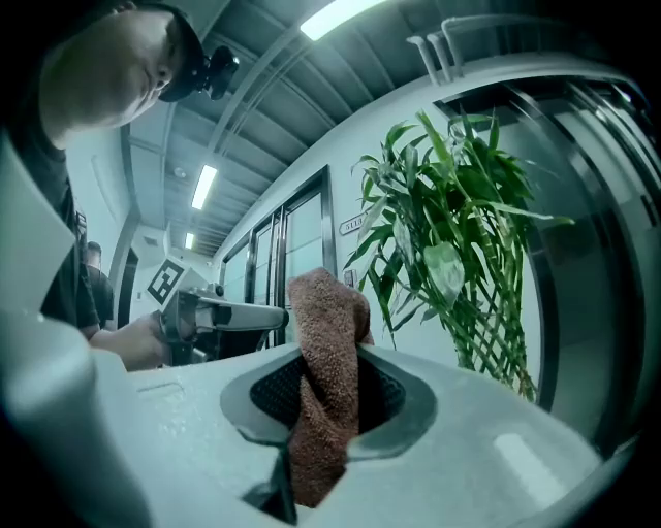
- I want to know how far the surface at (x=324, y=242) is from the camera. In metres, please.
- 1.26 metres
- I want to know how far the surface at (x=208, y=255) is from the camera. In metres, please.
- 4.07 metres
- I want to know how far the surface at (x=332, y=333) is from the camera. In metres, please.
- 0.08 metres
